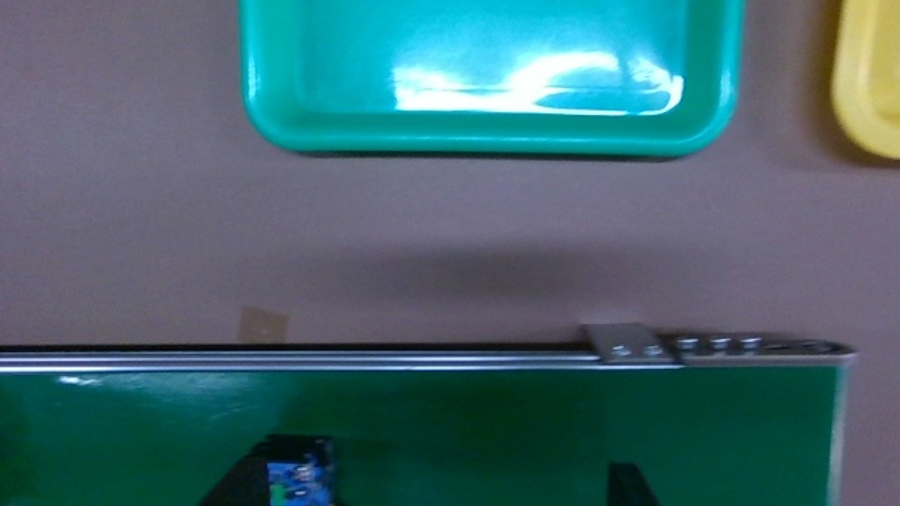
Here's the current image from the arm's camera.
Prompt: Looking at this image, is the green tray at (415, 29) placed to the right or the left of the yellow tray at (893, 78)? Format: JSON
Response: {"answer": "left"}

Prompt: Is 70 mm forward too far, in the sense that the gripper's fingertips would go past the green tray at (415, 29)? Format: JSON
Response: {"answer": false}

